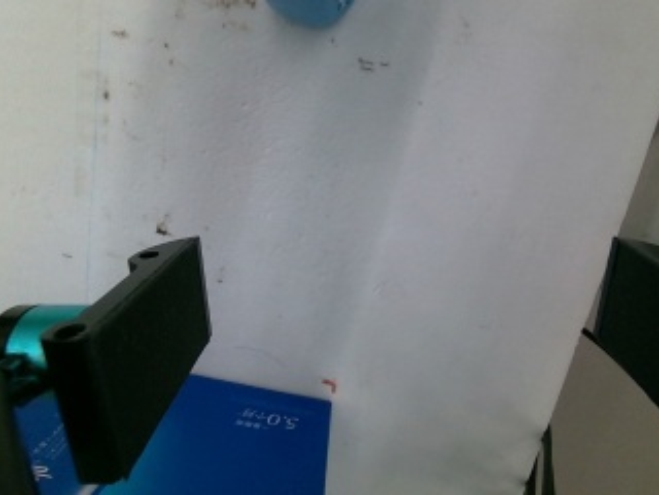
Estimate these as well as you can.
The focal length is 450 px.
Distance from camera to pixel <561, 331> minus distance to pixel <480, 25>: what is it? Measure in m. A rough figure will do. Leave out the unit. Answer: 0.04
Distance from camera to pixel <9, 273> minus distance to pixel <293, 456>: what is it? Measure in m. A rough figure will do. Leave out the unit. Answer: 0.04
distance camera pixel <256, 44>
Measure in m. A rough figure will do. Leave out the unit. Answer: 0.23
Is the separation between pixel <509, 87> and the camera under 0.1 metres? True or false? Answer: False
